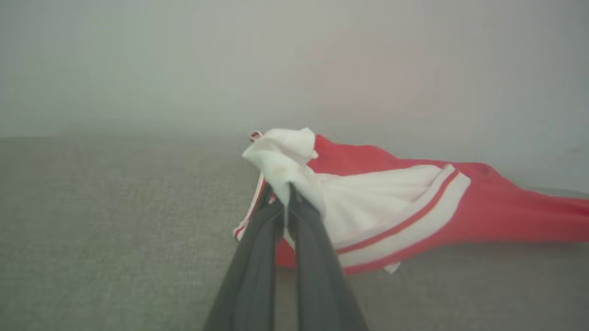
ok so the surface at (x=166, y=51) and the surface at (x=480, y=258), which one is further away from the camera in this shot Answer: That's the surface at (x=166, y=51).
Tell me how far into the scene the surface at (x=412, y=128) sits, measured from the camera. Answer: About 39.8 centimeters from the camera.
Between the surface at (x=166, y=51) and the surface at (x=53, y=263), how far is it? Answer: I get 28.6 centimeters.
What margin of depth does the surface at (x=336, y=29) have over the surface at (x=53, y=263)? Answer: by 15.7 centimeters
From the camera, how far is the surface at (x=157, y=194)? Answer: About 21.1 centimeters.
